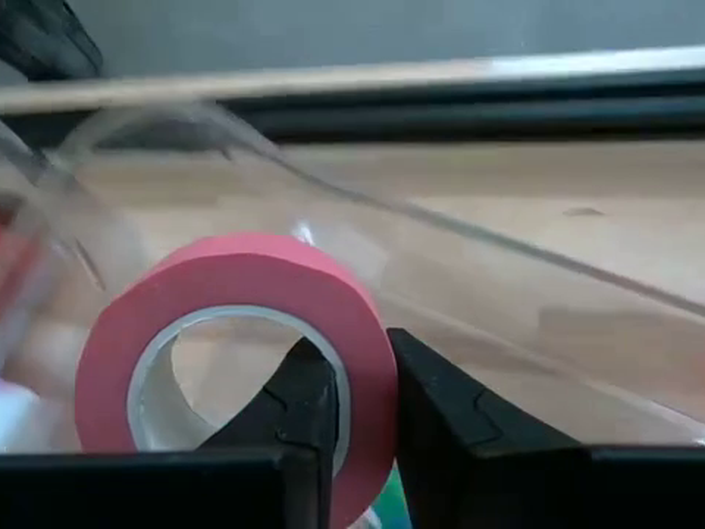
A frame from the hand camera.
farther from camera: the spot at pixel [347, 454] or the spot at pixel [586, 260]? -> I think the spot at pixel [586, 260].
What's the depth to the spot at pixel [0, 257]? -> Maybe 20.7 centimetres.
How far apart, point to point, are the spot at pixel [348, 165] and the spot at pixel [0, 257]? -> I'd say 16.6 centimetres.
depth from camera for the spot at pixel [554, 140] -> I'd estimate 20.5 centimetres.
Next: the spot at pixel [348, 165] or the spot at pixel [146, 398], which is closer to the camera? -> The spot at pixel [146, 398] is in front.
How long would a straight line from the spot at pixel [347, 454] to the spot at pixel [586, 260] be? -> 14.1 centimetres or so.
